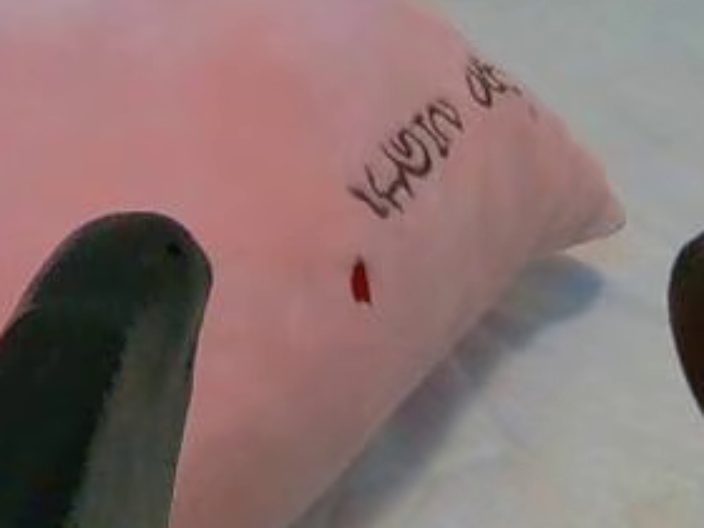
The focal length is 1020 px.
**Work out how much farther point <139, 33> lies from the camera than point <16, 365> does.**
6.9 inches

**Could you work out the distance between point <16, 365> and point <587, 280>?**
13.7 inches

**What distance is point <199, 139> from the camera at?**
9.2 inches

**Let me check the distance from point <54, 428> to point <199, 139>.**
6.8 inches

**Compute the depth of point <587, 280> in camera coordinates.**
15.8 inches

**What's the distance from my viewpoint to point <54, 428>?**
2.6 inches

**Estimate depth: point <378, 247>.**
10.0 inches

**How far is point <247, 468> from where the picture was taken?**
9.0 inches

